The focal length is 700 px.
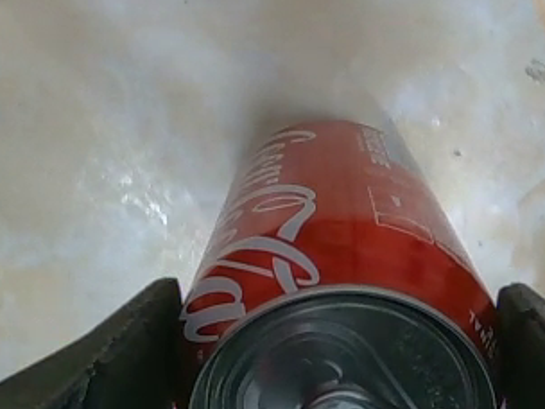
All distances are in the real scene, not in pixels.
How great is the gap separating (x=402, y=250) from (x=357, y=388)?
0.081 ft

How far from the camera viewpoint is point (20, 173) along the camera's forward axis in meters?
0.234

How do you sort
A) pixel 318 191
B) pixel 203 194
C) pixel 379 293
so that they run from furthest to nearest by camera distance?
1. pixel 203 194
2. pixel 318 191
3. pixel 379 293

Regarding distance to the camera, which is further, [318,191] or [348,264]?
[318,191]

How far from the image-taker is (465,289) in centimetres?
12.1

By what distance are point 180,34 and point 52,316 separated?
11.1 centimetres

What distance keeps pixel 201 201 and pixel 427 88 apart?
0.082 meters

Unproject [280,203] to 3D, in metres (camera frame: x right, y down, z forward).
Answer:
(0.002, 0.000, 0.139)

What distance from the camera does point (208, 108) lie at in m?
0.224

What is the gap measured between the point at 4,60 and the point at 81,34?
25 mm

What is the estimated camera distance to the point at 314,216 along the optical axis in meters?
0.129

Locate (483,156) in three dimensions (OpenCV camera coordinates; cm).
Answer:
(7.0, -1.6, 22.6)

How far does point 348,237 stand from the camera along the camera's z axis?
0.121m

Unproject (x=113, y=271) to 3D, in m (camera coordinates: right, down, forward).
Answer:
(-0.054, 0.023, 0.247)

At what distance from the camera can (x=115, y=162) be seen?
0.232 metres

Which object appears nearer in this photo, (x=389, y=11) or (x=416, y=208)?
(x=416, y=208)

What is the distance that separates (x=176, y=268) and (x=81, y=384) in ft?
0.500

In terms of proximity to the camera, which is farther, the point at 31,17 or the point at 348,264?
the point at 31,17

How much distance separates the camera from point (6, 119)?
22.8cm

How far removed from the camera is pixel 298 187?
147mm

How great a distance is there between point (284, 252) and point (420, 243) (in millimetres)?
25

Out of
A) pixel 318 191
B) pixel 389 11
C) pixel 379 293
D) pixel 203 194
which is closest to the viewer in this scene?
pixel 379 293

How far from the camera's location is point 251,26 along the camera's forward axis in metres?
0.213
